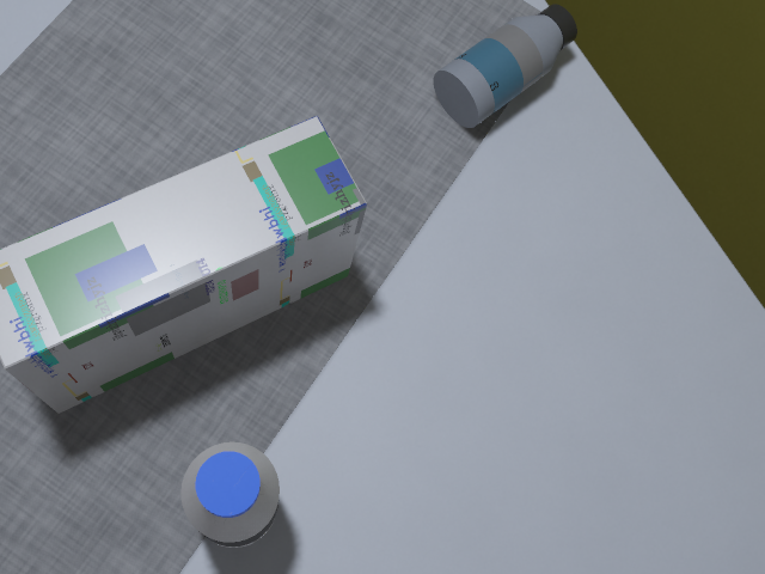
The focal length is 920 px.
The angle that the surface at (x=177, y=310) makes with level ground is 90 deg.
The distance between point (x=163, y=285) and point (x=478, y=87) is 10 inches.
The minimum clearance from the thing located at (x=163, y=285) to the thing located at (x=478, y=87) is 5 inches.
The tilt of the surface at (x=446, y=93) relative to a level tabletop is 90 deg.
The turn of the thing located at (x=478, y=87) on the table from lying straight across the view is 40 deg.
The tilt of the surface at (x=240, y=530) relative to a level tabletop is 64 deg.
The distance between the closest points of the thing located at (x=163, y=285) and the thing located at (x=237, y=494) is 3 inches.
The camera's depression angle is 71 deg.
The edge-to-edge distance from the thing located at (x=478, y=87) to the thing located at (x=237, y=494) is 11 inches.
